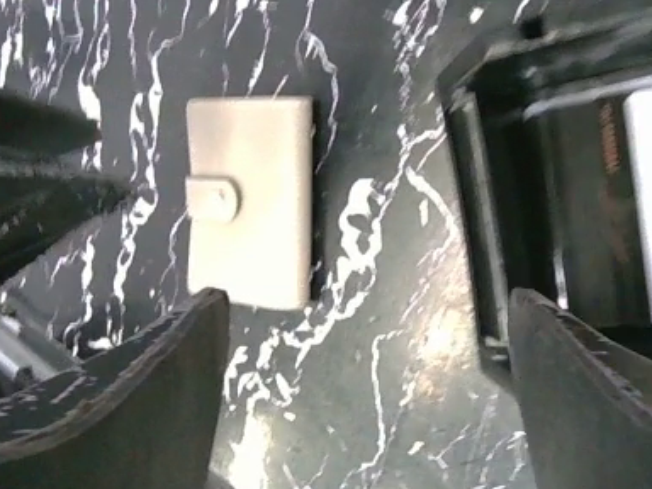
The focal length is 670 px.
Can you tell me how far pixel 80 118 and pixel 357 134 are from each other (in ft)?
0.428

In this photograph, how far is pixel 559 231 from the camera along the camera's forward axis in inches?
10.24

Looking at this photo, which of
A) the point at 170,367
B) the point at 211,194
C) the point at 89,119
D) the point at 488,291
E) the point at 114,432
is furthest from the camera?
the point at 211,194

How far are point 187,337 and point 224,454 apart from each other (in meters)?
0.304

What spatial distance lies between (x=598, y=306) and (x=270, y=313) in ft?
0.583

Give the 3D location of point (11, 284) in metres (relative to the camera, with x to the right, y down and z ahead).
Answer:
(-0.235, 0.030, 0.517)

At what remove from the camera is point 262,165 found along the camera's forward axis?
0.332 m

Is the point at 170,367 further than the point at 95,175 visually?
No

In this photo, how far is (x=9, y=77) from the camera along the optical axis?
0.485 m

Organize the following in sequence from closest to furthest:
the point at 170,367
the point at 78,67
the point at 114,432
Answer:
the point at 114,432 < the point at 170,367 < the point at 78,67

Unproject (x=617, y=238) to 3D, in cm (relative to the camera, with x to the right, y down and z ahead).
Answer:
(10.9, -0.2, 24.1)

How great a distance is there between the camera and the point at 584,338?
108mm

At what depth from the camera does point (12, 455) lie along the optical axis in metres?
0.065

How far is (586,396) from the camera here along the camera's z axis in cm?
9.4

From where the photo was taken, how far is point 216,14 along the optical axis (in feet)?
1.188

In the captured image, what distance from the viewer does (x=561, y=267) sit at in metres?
0.260

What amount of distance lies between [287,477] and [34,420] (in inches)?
12.27

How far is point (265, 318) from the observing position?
0.368 metres

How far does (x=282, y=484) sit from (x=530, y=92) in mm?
252

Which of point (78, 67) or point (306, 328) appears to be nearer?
point (306, 328)

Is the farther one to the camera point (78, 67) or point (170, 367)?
point (78, 67)

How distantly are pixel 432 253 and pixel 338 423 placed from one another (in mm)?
107

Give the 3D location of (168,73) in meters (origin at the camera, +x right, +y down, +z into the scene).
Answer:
(-0.090, -0.099, 0.389)
